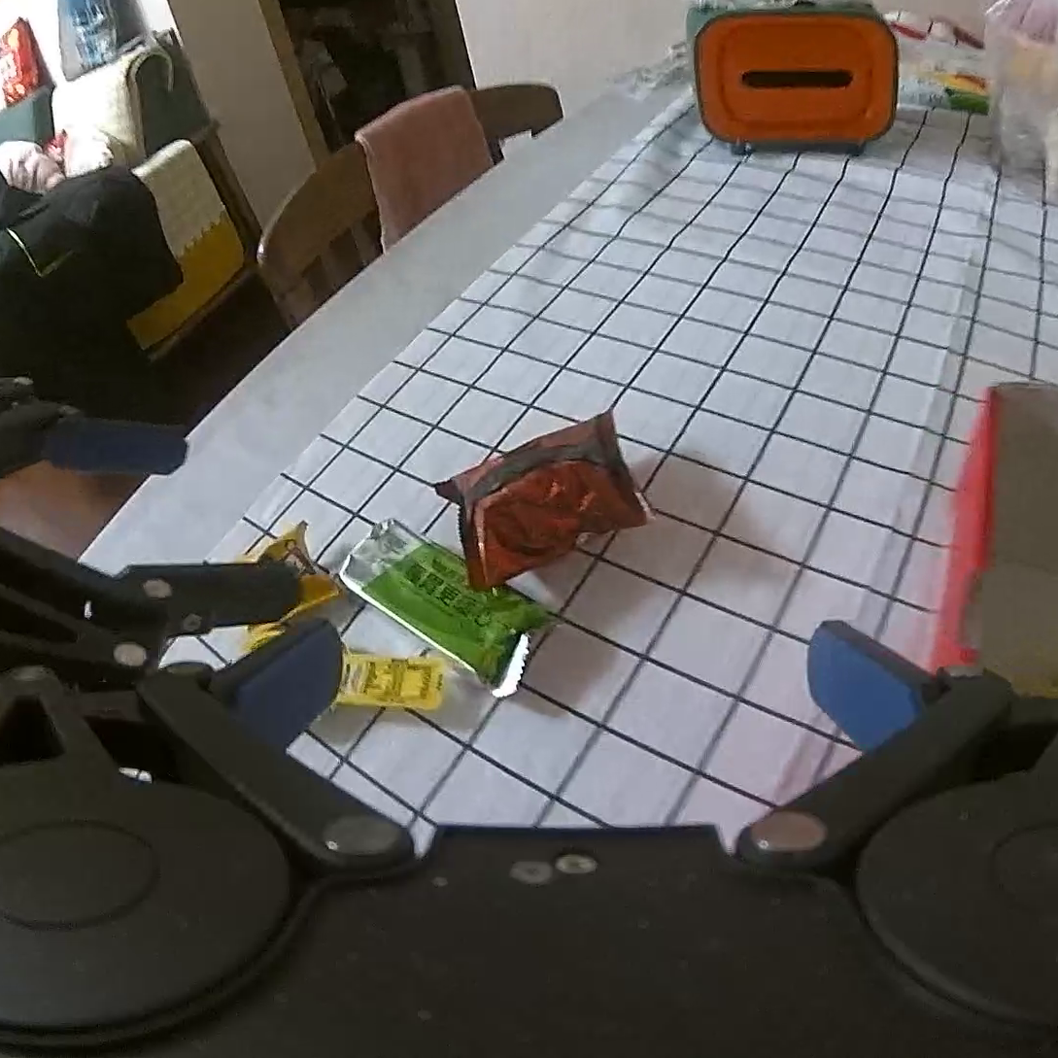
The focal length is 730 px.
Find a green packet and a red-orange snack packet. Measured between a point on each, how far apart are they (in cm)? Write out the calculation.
Green packet: at (418, 583), depth ≈ 34.4 cm
Red-orange snack packet: at (526, 503), depth ≈ 33.7 cm
Gap across the image ≈ 6.7 cm
Depth gap = 34.4 − 33.7 = 0.7 cm
Distance = √(gap across the image² + depth gap²) = √(6.7² + 0.7²) = 6.7 cm
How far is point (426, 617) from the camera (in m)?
0.330
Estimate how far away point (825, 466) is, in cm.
37.8
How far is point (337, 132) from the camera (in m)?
2.808
